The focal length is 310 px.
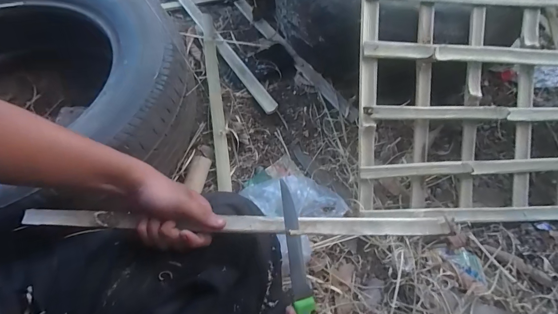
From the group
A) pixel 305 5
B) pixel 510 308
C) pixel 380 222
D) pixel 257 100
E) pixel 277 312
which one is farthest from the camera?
pixel 257 100

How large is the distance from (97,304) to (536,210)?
29.46 inches

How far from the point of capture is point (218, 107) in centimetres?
69.8

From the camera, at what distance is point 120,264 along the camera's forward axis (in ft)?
1.257

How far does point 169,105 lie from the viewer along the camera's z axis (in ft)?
1.693

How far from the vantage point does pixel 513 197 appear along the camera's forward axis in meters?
0.609

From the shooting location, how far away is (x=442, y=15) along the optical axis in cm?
56.8

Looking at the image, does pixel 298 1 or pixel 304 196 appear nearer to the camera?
pixel 304 196

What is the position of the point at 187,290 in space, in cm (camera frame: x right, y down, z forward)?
(-10.2, 14.9, 35.2)

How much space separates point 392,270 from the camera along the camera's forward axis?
554 millimetres

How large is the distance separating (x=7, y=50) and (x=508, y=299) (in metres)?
1.121

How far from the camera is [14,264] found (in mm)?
382

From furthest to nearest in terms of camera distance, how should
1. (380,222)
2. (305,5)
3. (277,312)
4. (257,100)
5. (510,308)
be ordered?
(257,100) > (305,5) > (510,308) > (277,312) > (380,222)

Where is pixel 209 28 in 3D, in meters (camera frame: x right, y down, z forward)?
(-0.181, -0.337, 0.824)

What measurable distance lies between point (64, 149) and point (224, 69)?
50.1 cm

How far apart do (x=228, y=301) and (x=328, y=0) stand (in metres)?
0.553

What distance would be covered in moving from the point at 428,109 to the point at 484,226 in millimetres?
255

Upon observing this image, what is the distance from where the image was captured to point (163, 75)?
51.9cm

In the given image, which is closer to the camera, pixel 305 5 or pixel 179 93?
pixel 179 93

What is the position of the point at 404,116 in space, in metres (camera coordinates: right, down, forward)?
(0.222, -0.072, 0.555)

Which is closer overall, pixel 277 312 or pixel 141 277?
pixel 141 277

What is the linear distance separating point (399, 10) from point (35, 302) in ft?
2.306

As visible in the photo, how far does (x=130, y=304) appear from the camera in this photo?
36.1 cm
